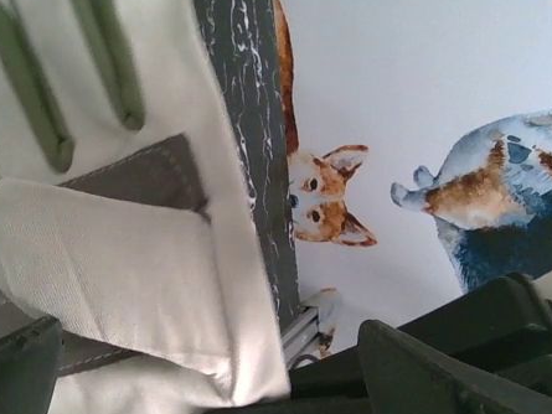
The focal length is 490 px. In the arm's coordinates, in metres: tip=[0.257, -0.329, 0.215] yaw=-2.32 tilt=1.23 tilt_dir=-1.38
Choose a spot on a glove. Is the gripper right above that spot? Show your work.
Glove: pixel (125, 239)
Where the gripper would land: (169, 326)
Gap right in the image ≈ -0.010 m
Gap up in the image ≈ 0.028 m
Image right, in the arm's axes = (cos(yaw), sin(yaw)) = (cos(-2.32), sin(-2.32)) = (-0.681, -0.732)
Image up, in the arm's axes = (-sin(yaw), cos(yaw)) = (0.732, -0.681)
Move = gap right × image right + gap up × image up = -0.010 × (-0.681, -0.732) + 0.028 × (0.732, -0.681) = (0.027, -0.012) m
Target = tip + move = (0.257, -0.329) + (0.027, -0.012) = (0.284, -0.341) m
Distance to move = √(0.027² + (-0.012)²) = 0.030 m
Lined up (within 0.02 m)? 0.030 ≥ 0.02, so no
